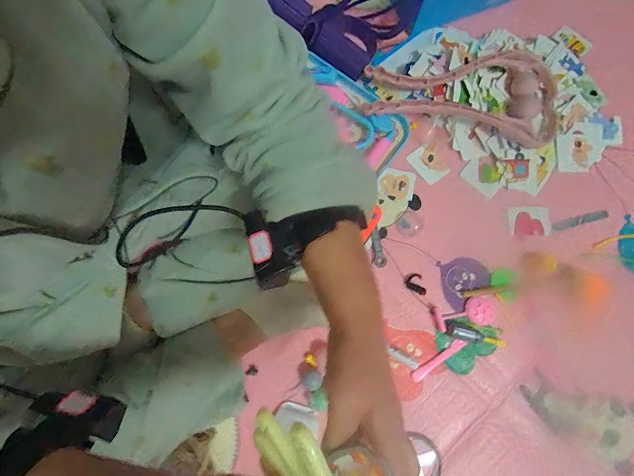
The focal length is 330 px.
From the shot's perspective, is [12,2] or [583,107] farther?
[583,107]

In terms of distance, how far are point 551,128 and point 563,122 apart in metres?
0.02

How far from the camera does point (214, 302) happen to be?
459mm

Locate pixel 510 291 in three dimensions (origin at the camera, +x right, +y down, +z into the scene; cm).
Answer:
(30.9, 8.5, 52.3)

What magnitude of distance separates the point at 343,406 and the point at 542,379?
44.1 cm

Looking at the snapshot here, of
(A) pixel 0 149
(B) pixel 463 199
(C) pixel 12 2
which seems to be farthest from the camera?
(B) pixel 463 199

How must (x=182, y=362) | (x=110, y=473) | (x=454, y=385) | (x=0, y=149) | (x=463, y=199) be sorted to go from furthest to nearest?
(x=463, y=199), (x=454, y=385), (x=182, y=362), (x=110, y=473), (x=0, y=149)

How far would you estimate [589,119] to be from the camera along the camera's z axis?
596 mm

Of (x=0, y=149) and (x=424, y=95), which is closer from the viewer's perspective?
(x=0, y=149)

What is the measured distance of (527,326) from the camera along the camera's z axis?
1.687 feet

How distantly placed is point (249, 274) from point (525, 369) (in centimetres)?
44.7

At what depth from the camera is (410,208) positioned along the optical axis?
56.4cm

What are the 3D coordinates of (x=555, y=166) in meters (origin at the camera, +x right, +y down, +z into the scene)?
(0.423, -0.126, 0.581)

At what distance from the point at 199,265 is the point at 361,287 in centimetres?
28.0

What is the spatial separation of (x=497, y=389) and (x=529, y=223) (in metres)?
0.28

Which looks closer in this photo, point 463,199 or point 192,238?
point 192,238

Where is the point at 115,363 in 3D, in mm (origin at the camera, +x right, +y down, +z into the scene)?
(-252, 156, 410)

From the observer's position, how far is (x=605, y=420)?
1.601 feet

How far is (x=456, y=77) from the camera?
1.893 feet

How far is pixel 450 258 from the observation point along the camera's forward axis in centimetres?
54.0

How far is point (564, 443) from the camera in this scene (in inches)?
19.11

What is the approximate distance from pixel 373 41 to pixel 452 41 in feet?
0.50

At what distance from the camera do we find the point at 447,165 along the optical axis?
1.909 ft
